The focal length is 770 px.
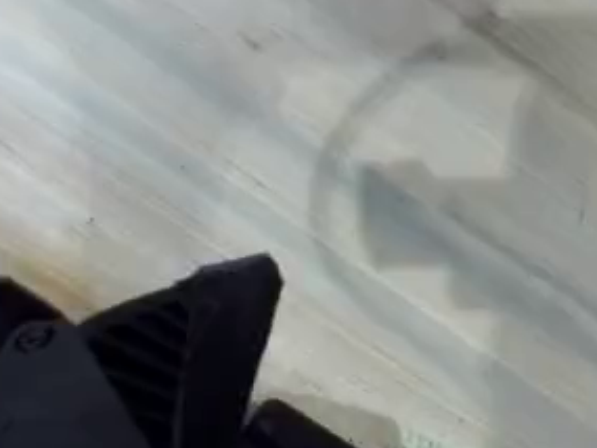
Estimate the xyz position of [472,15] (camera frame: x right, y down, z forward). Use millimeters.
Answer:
(91, -110, 394)

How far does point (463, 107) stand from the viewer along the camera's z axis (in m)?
0.407

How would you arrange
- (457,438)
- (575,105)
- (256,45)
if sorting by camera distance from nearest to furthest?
(575,105) → (256,45) → (457,438)

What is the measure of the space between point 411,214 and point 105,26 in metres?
0.192

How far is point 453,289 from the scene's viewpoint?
43.5 cm

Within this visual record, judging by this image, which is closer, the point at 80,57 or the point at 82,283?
the point at 80,57

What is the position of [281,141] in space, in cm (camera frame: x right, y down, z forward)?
(-0.8, -4.6, 43.3)

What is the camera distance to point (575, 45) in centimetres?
38.7

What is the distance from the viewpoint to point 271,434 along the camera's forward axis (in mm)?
466

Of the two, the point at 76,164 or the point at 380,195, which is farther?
the point at 76,164

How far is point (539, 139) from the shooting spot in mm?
403

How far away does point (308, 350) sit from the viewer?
463mm

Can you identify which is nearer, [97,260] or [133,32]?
[133,32]

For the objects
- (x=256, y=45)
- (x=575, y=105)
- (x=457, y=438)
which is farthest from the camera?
(x=457, y=438)

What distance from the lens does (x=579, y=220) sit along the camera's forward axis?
1.345ft

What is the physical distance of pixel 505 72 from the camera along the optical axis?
39.8cm

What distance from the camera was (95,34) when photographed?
43.8 cm

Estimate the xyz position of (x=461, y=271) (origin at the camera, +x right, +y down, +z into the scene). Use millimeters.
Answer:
(93, 27, 431)

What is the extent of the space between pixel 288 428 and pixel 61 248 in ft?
0.549

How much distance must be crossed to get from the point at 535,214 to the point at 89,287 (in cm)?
26.2

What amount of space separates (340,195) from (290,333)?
90 mm

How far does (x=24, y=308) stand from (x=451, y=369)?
24.8 centimetres

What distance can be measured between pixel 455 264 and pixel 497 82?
0.106 m
